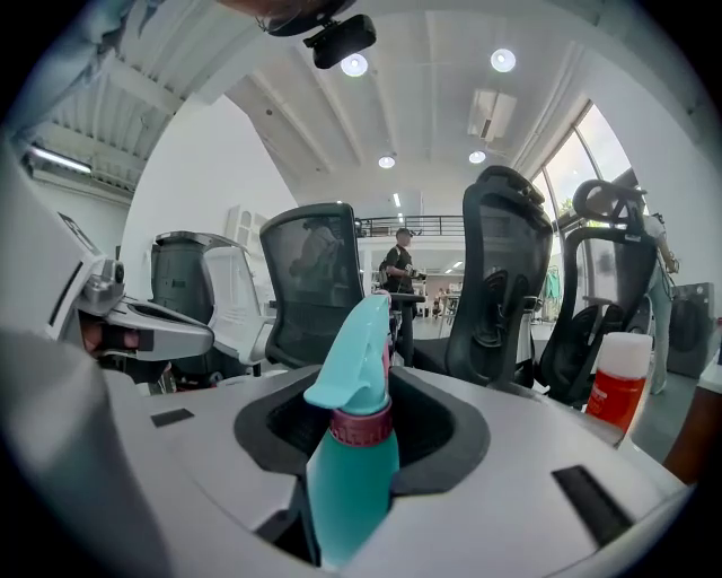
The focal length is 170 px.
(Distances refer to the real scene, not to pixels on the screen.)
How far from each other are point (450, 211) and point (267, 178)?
17.633 feet

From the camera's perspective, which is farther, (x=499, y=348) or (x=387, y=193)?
(x=387, y=193)

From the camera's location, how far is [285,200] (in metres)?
3.389

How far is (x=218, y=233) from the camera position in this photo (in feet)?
6.694

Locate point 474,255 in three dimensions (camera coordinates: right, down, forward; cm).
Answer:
(30.9, -7.8, 41.9)

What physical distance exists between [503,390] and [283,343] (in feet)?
2.718

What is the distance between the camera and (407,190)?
219.75 inches

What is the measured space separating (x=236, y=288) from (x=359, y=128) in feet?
21.055

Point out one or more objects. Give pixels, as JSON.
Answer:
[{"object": "bottle", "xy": [352, 463]}]

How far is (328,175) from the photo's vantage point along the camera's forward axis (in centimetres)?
633.9

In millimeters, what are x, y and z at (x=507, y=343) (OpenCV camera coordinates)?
(448, 186, 419)

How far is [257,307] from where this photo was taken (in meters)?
0.730

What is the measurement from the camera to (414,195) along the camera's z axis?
556.1 centimetres

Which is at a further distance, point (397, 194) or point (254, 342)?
point (397, 194)

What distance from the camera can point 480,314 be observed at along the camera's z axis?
17.98 inches

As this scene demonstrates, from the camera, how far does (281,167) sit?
5.718 meters

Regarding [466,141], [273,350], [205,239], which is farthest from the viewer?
[466,141]

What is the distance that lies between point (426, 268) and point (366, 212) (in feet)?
10.527
